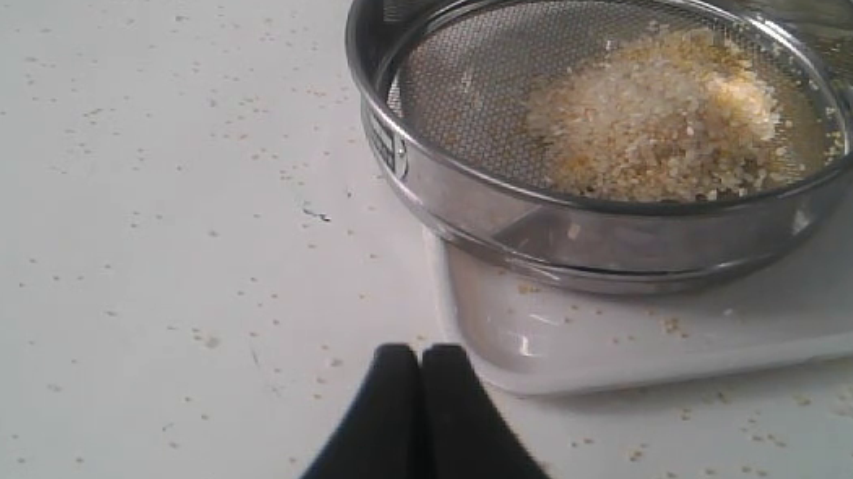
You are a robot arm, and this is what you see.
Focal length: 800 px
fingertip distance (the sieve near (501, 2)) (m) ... 0.307
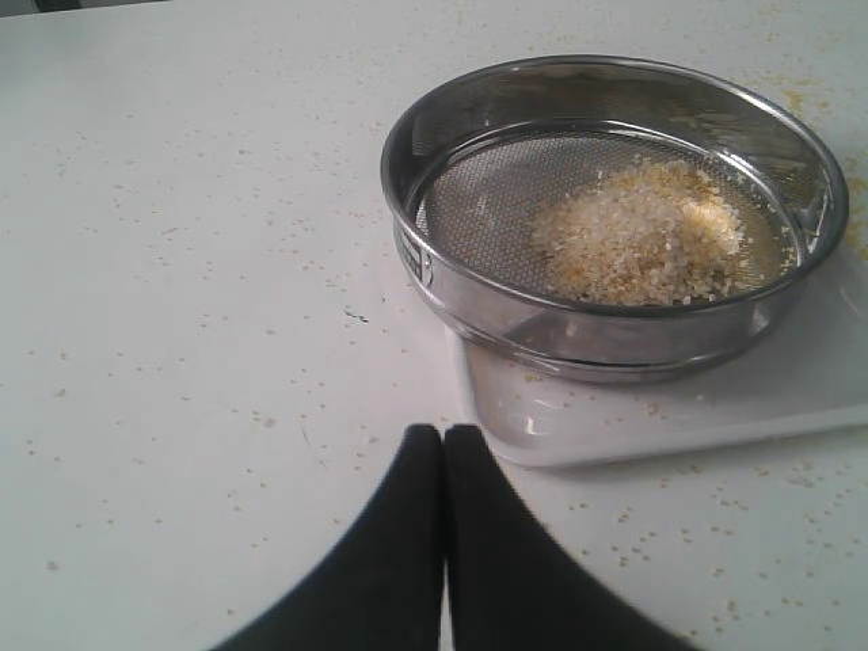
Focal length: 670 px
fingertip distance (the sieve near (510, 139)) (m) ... 0.307
